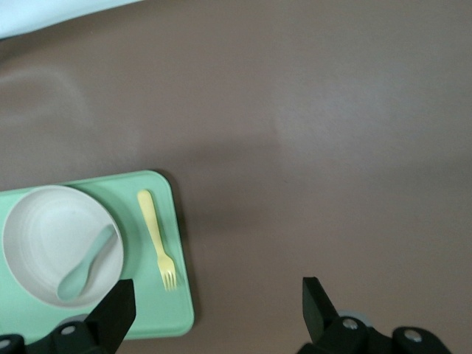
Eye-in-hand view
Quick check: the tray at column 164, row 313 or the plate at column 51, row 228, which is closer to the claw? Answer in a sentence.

It would be the tray.

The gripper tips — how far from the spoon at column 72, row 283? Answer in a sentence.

I'd put it at 16.3 inches.

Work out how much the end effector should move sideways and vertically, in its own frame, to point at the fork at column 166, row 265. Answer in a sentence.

In gripper coordinates, pointing the fingers straight at the fork at column 166, row 265 calls for a shift of 3.8 inches to the left and 4.2 inches down.

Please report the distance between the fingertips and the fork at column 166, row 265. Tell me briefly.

Around 12.0 inches, I'd say.

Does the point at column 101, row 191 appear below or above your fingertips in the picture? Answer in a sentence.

In the picture, the point at column 101, row 191 is above the fingertips.

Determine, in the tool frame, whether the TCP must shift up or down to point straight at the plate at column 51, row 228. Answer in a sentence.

To aim directly at the plate at column 51, row 228, the end effector must shift, in its own frame, down.

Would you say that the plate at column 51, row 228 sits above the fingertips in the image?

Yes.

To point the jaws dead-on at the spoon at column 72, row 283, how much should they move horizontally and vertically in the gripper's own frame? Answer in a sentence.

Go 10.1 inches to the left and 5.8 inches down.

